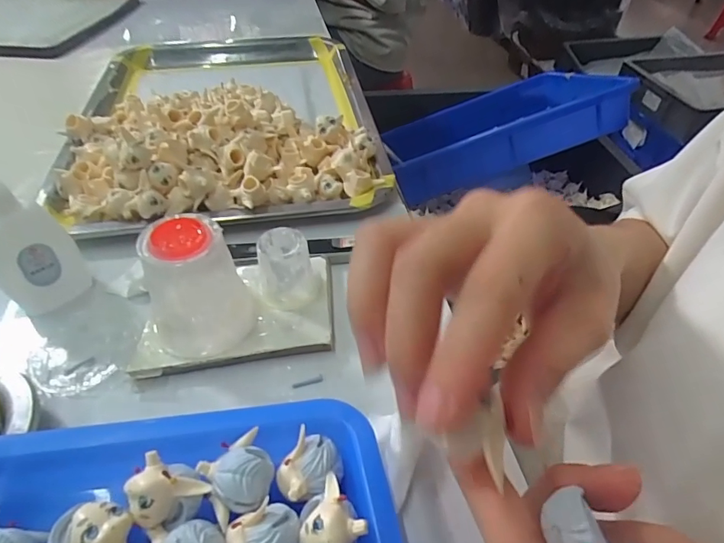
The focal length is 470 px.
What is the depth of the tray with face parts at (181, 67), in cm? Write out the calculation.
Endpoints: (36, 200), (391, 165)
Physical size ≈ 33.7 cm
Size in pixels = sqrt((391 - 36)^2 + (200 - 165)^2) = 357 px
Depth = focal length * physical size / size in pixels = 470 * 33.7 / 357 = 44.4 cm
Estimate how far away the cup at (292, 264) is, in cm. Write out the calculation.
Endpoints: (289, 227), (289, 310)
Physical size ≈ 4.8 cm
Size in pixels = 310 - 227 = 83 px
Depth = focal length * physical size / size in pixels = 470 * 4.8 / 83 = 27.2 cm
